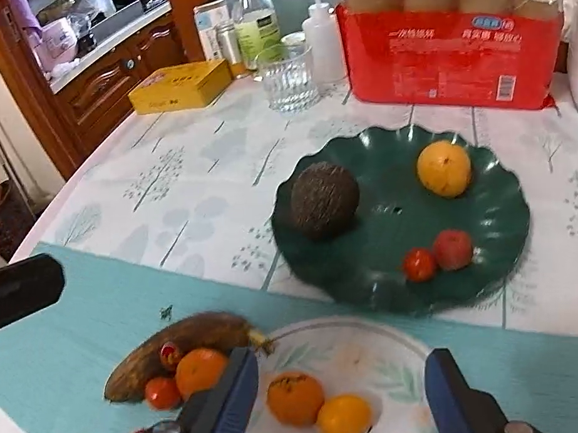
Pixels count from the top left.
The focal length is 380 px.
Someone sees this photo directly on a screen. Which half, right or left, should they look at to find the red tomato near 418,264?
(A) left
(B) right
B

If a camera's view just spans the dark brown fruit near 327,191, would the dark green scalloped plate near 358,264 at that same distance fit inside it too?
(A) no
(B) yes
A

